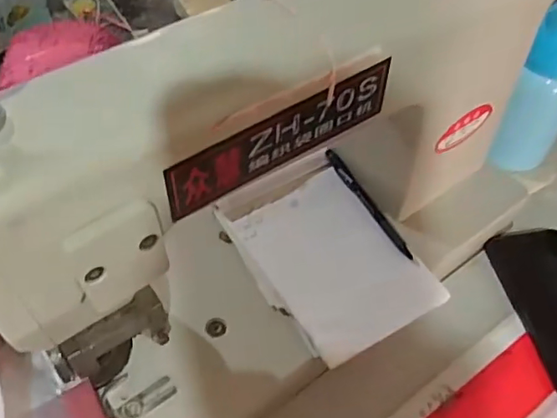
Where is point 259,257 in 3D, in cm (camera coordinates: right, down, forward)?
(-1.8, 4.4, 49.5)

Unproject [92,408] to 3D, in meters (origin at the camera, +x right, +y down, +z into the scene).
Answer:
(-0.140, 0.150, 0.401)

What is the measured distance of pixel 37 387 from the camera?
1.342 feet

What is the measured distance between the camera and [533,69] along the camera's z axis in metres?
0.567

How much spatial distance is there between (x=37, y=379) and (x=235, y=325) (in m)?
0.163

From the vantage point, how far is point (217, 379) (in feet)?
1.426

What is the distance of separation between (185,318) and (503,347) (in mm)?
288

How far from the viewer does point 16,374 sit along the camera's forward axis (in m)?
0.409

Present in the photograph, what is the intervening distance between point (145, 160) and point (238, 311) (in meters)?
0.227

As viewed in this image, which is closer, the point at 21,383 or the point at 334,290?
the point at 21,383

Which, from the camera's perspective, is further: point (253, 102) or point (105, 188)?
point (253, 102)

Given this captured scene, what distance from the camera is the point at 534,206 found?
633 mm

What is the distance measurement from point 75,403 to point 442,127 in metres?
0.364

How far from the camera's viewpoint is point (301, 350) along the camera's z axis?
1.462ft

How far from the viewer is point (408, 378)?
0.500 meters

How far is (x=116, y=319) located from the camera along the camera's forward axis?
0.377m

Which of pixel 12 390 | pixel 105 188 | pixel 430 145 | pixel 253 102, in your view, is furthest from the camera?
pixel 430 145

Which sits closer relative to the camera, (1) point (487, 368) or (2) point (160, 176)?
(2) point (160, 176)

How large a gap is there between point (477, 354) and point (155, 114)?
1.266 ft

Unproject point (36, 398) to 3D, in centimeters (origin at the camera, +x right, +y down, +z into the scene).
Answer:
(-18.4, 14.4, 40.1)

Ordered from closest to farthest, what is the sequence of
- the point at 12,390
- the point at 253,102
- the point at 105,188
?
the point at 105,188, the point at 253,102, the point at 12,390

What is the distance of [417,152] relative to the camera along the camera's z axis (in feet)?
1.517

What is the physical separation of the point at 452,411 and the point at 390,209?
18.1cm
